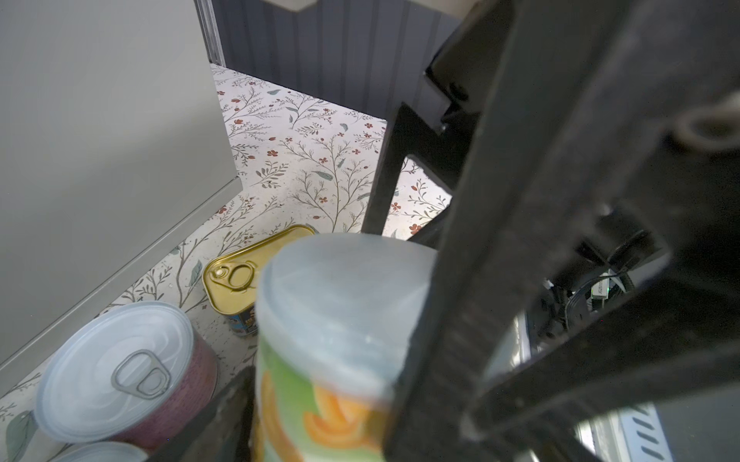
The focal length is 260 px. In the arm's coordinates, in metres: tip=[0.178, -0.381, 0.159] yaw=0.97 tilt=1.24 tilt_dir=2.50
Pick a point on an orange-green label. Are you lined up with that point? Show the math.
Orange-green label: pixel (317, 426)
Going straight down, the gripper lands at: (343, 444)
Offset right in the image ≈ -0.016 m
Offset up in the image ≈ -0.018 m, after correcting for the viewing angle (in raw pixels, the point is above the landing spot)
Image right, in the arm's axes = (cos(yaw), sin(yaw)) = (cos(0.97), sin(0.97)) = (0.565, 0.825)
Image up, in the arm's axes = (-sin(yaw), cos(yaw)) = (-0.825, 0.565)
Move = offset right × image right + offset up × image up = -0.016 × (0.565, 0.825) + (-0.018) × (-0.825, 0.565) = (0.006, -0.023) m
Target = tip + move = (0.178, -0.381) + (0.006, -0.023) = (0.184, -0.404) m
Distance to move = √(0.006² + (-0.023)²) = 0.024 m
Lined up (within 0.02 m)? 0.024 ≥ 0.02, so no
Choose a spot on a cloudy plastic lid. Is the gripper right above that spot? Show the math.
Cloudy plastic lid: pixel (86, 411)
Going straight down, the gripper lands at: (343, 444)
Offset right in the image ≈ -0.144 m
Offset up in the image ≈ 0.005 m
Image right, in the arm's axes = (cos(yaw), sin(yaw)) = (cos(0.97), sin(0.97)) = (0.565, 0.825)
Image up, in the arm's axes = (-sin(yaw), cos(yaw)) = (-0.825, 0.565)
Move = offset right × image right + offset up × image up = -0.144 × (0.565, 0.825) + 0.005 × (-0.825, 0.565) = (-0.085, -0.116) m
Target = tip + move = (0.178, -0.381) + (-0.085, -0.116) = (0.093, -0.497) m
Distance to move = √((-0.085)² + (-0.116)²) = 0.144 m
Lined up (within 0.02 m)? 0.144 ≥ 0.02, so no
